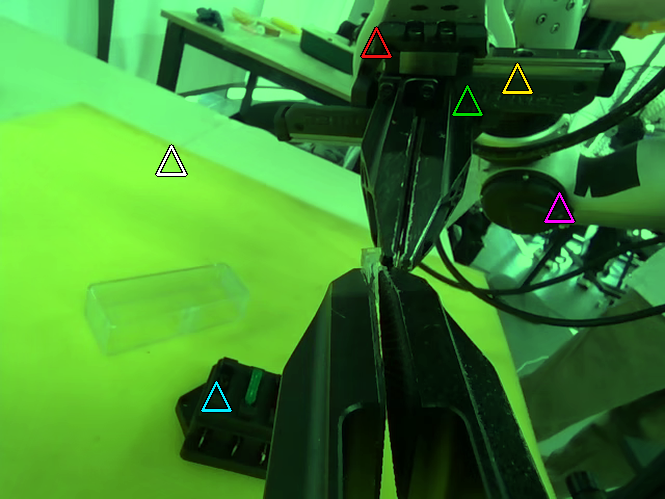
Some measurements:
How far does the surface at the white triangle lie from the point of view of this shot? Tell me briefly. Roughly 44.1 cm from the viewpoint.
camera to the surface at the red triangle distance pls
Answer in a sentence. The depth is 13.9 cm.
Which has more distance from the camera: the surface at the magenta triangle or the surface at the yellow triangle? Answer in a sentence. The surface at the magenta triangle is further.
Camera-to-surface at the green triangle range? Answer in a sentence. It's about 13.4 cm away.
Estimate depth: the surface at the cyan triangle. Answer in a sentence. It's 19.3 cm away.
